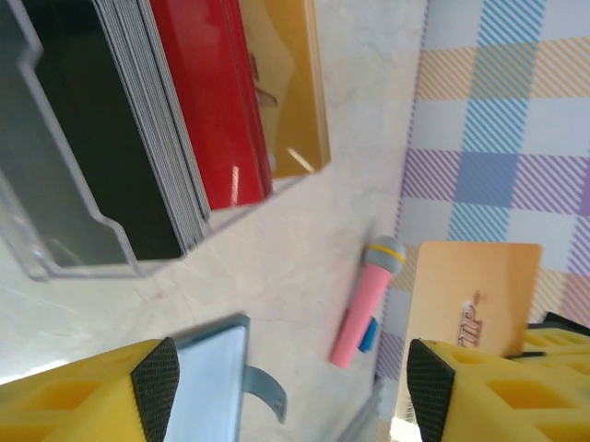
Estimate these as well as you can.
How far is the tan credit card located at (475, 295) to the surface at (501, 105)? Approx. 59.0 centimetres
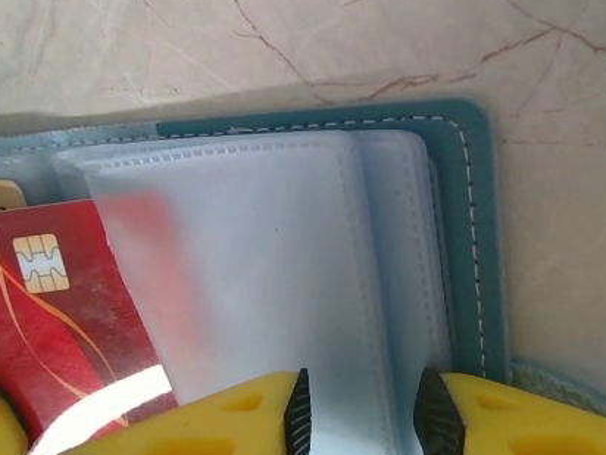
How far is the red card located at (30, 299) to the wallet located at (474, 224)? Approx. 8.3 centimetres
